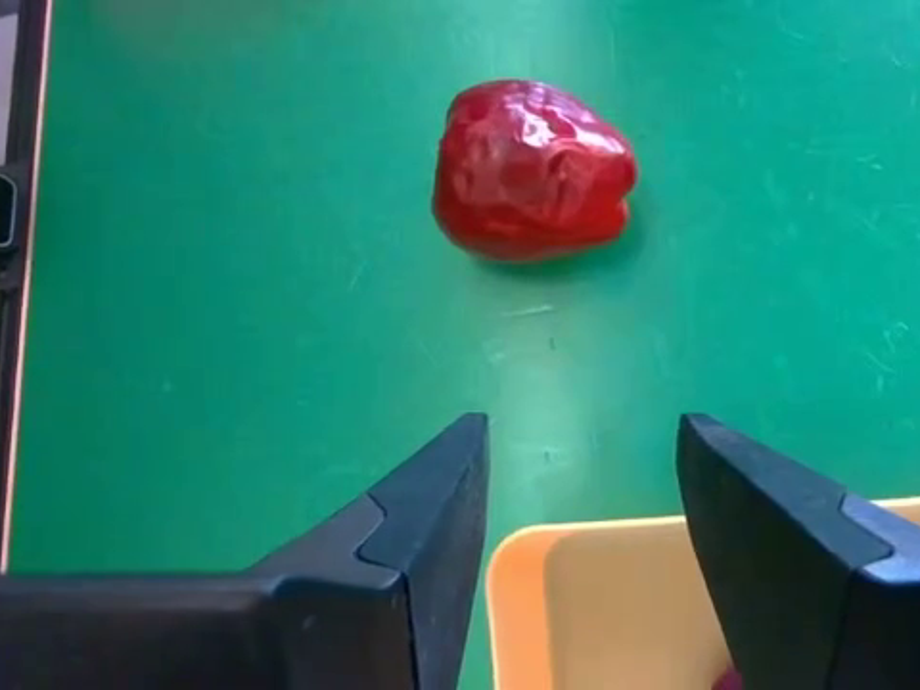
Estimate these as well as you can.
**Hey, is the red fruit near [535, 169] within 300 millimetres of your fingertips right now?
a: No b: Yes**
b

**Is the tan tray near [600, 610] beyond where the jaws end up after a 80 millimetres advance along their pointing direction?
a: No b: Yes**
b

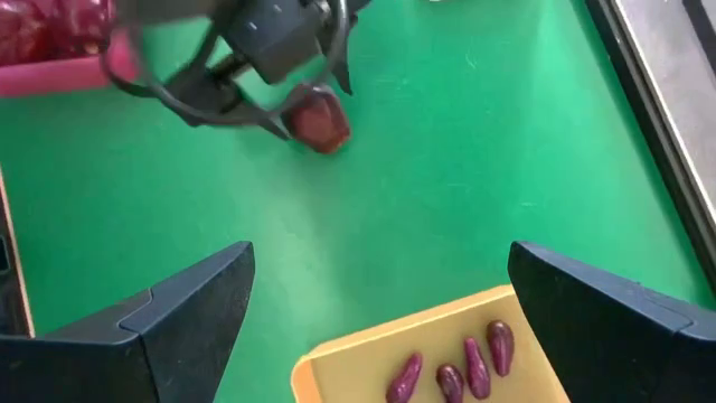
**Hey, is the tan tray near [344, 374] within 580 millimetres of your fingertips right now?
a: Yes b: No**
a

